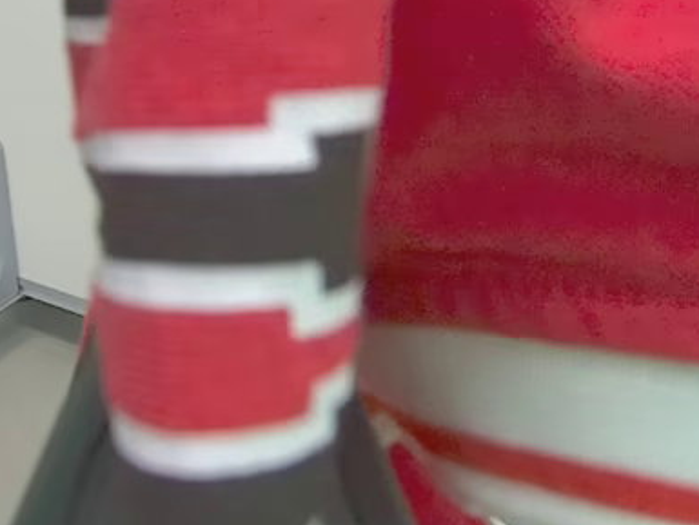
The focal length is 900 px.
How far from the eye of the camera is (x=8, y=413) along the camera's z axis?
2.843ft

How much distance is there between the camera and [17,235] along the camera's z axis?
90.9 centimetres

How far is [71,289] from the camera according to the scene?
90.5 cm

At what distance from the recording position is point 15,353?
0.943 metres
